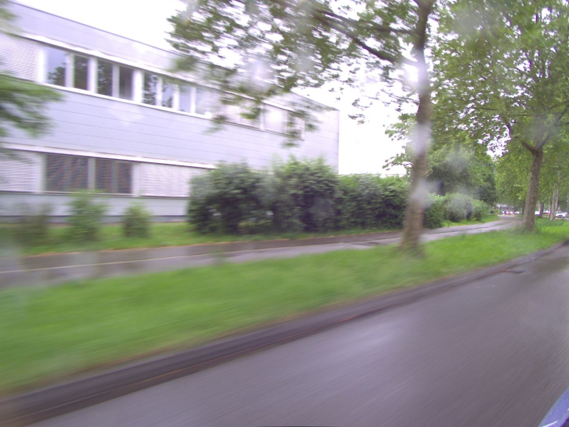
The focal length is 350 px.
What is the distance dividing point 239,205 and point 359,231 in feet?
24.0

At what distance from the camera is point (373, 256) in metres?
9.34

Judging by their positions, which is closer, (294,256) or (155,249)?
(294,256)

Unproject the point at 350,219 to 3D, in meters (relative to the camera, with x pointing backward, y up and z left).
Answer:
(-18.57, -0.27, -3.50)

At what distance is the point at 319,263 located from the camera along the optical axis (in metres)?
8.37

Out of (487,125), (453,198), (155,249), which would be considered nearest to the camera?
(155,249)

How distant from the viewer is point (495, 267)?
9.06 meters

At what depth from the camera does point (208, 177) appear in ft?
49.5

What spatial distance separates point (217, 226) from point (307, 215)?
17.2ft

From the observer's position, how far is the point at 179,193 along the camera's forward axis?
2114cm

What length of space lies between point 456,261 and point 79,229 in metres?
10.7

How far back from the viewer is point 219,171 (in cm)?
1410

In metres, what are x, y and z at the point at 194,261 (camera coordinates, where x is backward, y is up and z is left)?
(-9.12, -1.17, 2.27)

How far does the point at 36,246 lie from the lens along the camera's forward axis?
999 centimetres

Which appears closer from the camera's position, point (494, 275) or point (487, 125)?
point (494, 275)

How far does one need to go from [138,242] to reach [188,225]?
346 cm

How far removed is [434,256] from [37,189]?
1740 centimetres

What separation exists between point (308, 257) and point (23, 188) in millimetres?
14782

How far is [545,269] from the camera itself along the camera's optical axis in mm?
9161

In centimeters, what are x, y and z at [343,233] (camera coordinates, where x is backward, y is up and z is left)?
(-1743, -95, -291)

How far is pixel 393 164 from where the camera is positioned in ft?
118

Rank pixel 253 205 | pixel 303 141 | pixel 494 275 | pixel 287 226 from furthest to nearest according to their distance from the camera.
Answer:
pixel 303 141 > pixel 287 226 > pixel 253 205 > pixel 494 275

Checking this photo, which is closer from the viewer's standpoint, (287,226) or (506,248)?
(506,248)
